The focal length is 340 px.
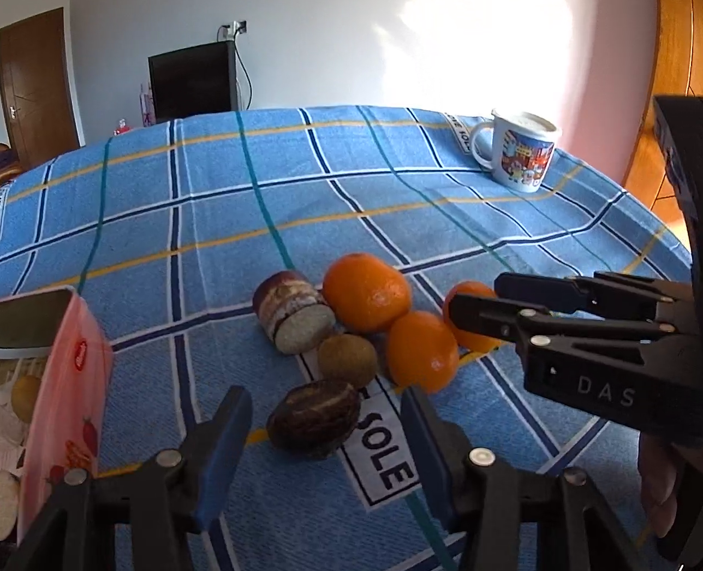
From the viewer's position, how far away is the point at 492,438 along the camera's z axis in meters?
0.137

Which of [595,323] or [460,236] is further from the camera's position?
[460,236]

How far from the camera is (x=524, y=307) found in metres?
0.129

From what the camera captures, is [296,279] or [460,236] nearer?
[296,279]

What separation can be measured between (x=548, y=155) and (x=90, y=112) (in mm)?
4067

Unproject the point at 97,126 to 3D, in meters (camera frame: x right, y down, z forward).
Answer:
(-2.611, -1.763, 2.469)

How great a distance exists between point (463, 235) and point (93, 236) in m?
0.325

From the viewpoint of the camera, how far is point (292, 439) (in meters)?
0.105

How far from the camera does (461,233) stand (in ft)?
0.898

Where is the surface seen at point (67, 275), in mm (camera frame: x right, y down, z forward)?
(-221, -13, 191)

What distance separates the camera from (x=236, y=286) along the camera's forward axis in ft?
0.649

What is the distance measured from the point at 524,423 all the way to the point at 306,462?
0.109 meters

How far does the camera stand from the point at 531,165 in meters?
0.363

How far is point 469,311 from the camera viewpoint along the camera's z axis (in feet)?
0.502

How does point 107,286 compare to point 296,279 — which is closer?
point 296,279

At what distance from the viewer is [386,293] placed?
162mm

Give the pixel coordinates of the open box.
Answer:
(16, 410)

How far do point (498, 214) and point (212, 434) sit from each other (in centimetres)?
32.3
